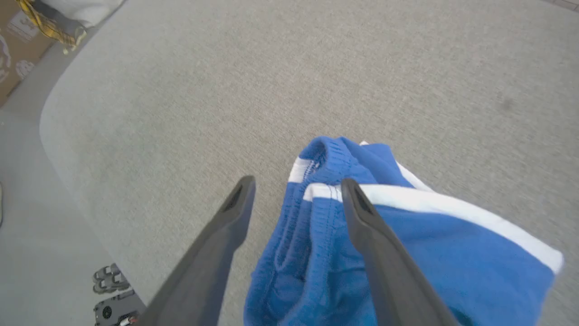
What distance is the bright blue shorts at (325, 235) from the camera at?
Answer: Approximately 0.13 m.
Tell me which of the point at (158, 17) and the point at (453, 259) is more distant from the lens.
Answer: The point at (158, 17).
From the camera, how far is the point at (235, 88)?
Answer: Approximately 0.23 m.
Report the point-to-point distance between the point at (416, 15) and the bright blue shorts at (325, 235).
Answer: Approximately 0.23 m.
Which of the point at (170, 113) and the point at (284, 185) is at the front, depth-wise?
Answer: The point at (284, 185).
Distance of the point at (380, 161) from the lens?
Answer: Approximately 0.15 m.
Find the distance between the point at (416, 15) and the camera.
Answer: Approximately 0.22 m.
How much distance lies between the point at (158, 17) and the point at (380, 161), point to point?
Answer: Approximately 0.37 m.
